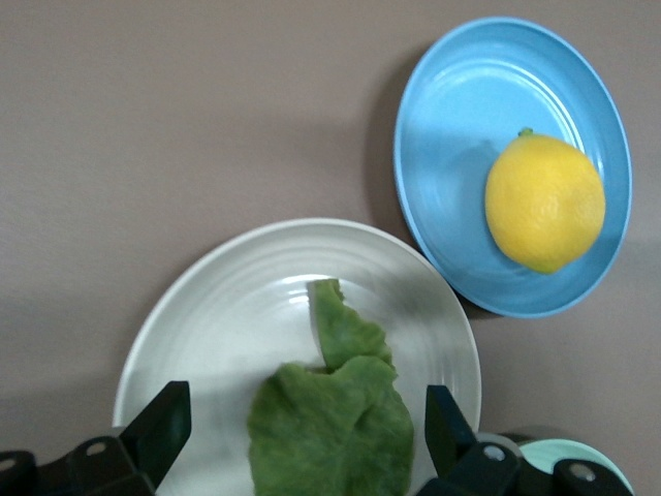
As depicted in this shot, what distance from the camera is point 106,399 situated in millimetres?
196

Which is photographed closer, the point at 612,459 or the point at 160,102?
the point at 160,102

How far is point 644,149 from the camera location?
339mm

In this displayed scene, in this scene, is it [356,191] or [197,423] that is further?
[356,191]

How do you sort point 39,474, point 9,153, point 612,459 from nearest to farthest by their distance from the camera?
1. point 39,474
2. point 9,153
3. point 612,459

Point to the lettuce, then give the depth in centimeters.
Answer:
(331,417), 21.2 centimeters

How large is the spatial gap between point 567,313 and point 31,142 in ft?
1.16

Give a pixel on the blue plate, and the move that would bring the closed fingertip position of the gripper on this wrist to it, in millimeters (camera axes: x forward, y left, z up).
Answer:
(454, 155), offset (102, -91, 127)

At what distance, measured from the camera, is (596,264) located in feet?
0.92

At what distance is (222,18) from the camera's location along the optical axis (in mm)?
224

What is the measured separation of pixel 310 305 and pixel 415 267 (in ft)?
0.21

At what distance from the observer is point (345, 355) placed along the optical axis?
0.725 feet

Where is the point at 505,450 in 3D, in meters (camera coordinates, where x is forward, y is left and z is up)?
(0.104, -0.045, -0.052)

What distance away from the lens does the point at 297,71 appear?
0.24 m

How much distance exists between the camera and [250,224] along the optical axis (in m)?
0.23

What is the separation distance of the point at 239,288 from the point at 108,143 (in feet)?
0.33

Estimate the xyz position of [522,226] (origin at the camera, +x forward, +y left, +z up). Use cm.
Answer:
(23.2, -11.0, 1.5)

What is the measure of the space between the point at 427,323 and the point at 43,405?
203 millimetres

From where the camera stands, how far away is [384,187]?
0.25 metres
